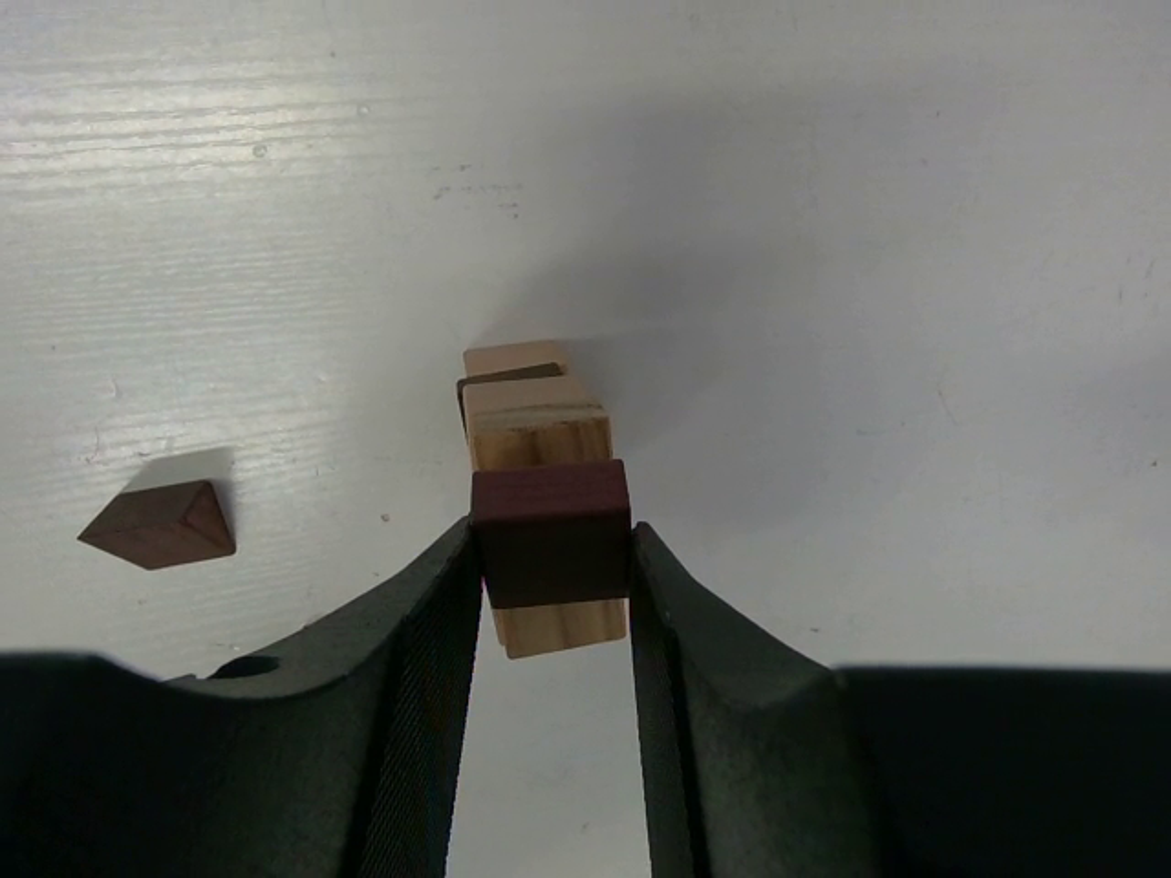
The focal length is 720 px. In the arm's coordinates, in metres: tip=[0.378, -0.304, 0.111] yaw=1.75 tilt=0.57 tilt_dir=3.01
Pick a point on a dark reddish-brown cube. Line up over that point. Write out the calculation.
Dark reddish-brown cube: pixel (551, 533)
Going straight down, the gripper lands at: (554, 528)
Error right in the picture ≈ -0.003 m
Error up in the picture ≈ 0.006 m
Picture right, in the arm's axes = (cos(yaw), sin(yaw)) = (cos(1.75), sin(1.75)) = (-0.178, 0.984)
Picture up, in the arm's axes = (-sin(yaw), cos(yaw)) = (-0.984, -0.178)
Move = error right × picture right + error up × picture up = -0.003 × (-0.178, 0.984) + 0.006 × (-0.984, -0.178) = (-0.005, -0.004) m
Target = tip + move = (0.378, -0.304) + (-0.005, -0.004) = (0.373, -0.308) m
Distance to move = √((-0.005)² + (-0.004)²) = 0.006 m
Lined up to begin with (within 0.02 m)? 0.006 < 0.02, so yes
